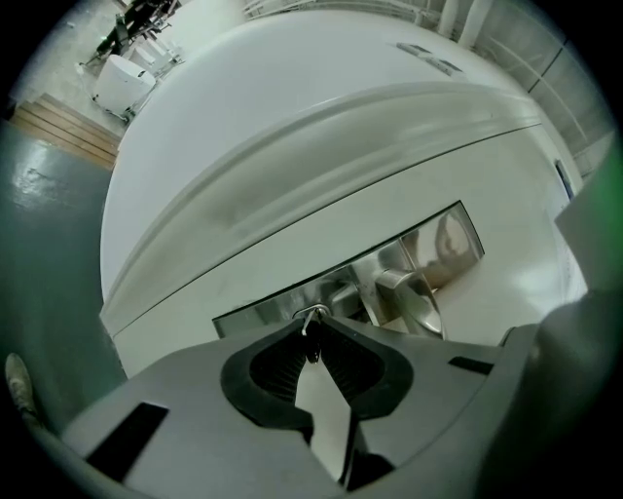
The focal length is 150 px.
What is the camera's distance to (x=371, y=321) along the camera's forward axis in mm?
123

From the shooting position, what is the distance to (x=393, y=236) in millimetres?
129

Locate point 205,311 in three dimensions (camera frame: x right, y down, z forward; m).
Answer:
(-0.137, 0.083, 0.159)

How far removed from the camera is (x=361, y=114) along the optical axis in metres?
0.127

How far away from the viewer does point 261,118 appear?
145 mm

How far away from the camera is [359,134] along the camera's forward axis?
0.132 metres

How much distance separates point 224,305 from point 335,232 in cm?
15.2

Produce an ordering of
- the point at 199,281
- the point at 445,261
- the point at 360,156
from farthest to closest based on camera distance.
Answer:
1. the point at 199,281
2. the point at 360,156
3. the point at 445,261

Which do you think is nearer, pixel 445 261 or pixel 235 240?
pixel 445 261

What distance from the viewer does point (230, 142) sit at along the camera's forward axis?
0.150 meters

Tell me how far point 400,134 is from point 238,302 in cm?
26.6

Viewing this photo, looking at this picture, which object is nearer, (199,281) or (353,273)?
(353,273)

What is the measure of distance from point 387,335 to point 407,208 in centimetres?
12.1

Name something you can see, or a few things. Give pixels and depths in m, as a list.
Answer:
- lever handle (414, 297): 0.070 m
- plate (283, 308): 0.139 m

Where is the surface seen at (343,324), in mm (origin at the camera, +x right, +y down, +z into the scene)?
(21, 49, 87)

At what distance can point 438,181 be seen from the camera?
12.8cm

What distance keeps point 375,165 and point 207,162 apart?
205 millimetres

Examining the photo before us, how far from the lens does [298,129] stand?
0.441 ft
